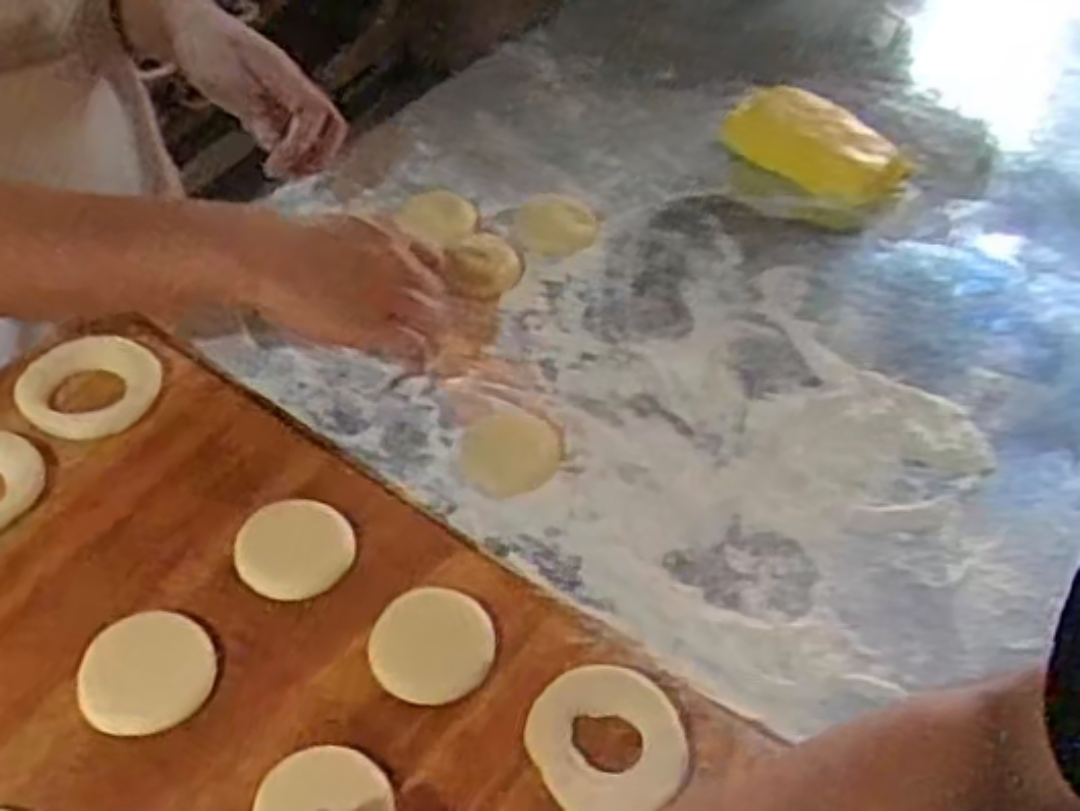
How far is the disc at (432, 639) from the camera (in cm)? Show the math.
Edges: (366, 646), (497, 646)
Real size: about 6.9 cm
Size in the image = 497 - 366 = 131 px
Focal length: about 1150 px
Depth = focal length * real size / size in the image = 1150 * 6.9 / 131 = 60.6 cm
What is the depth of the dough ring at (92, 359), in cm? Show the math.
Edges: (13, 387), (161, 387)
Real size: about 9.0 cm
Size in the image = 161 - 13 = 148 px
Depth = focal length * real size / size in the image = 1150 * 9.0 / 148 = 69.9 cm
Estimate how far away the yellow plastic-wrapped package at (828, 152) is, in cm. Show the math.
Edges: (735, 103), (901, 191)
Real size: about 15.8 cm
Size in the image = sqrt((901 - 735)^2 + (191 - 103)^2) = 188 px
Depth = focal length * real size / size in the image = 1150 * 15.8 / 188 = 96.6 cm
